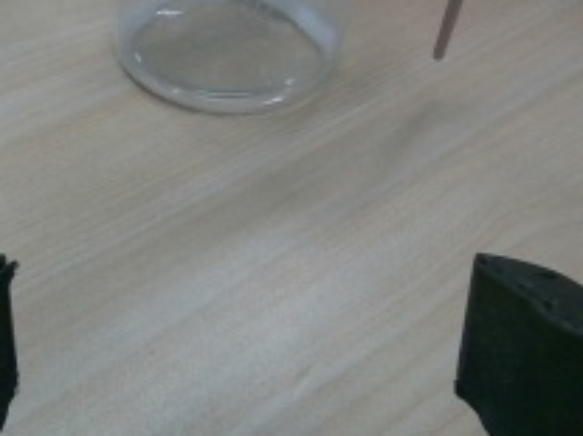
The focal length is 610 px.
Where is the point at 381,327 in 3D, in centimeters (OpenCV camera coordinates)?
(2.1, 2.7, 15.5)

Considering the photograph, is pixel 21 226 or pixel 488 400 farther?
pixel 21 226

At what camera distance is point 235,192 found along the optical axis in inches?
6.93

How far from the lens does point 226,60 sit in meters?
0.186

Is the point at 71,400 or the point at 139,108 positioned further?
the point at 139,108

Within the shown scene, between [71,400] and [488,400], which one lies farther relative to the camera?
[71,400]

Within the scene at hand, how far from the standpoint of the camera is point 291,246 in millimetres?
167

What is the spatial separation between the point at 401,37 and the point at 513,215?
0.086 m

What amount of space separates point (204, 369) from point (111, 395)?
2.2 cm

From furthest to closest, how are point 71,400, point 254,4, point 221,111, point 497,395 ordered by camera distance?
1. point 221,111
2. point 254,4
3. point 71,400
4. point 497,395

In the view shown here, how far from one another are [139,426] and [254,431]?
0.99 inches

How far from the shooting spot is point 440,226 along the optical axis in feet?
0.591

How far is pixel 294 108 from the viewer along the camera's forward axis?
0.671 feet

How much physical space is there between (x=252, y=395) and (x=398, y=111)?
0.372 feet

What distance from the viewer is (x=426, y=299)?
163mm

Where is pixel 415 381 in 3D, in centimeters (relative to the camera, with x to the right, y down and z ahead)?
(2.8, 3.8, 14.7)

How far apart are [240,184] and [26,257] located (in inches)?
2.51

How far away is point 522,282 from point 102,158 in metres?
0.125

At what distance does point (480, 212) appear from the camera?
7.33 inches

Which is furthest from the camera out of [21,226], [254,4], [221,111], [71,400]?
[221,111]

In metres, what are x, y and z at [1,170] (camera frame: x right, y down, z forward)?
(-0.083, -0.014, 0.166)

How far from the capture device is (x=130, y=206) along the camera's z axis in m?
0.166

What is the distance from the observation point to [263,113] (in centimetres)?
20.0
